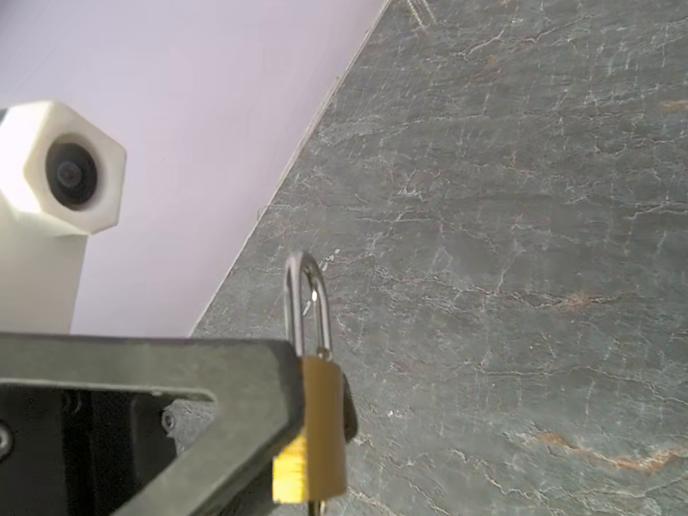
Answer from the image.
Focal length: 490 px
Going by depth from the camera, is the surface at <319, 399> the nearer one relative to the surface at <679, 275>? yes
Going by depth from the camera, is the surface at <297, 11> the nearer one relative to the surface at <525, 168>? no
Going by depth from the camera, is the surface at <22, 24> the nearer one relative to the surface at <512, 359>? no
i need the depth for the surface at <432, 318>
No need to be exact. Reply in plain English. The z-distance from the camera to the surface at <432, 318> is 45 centimetres.
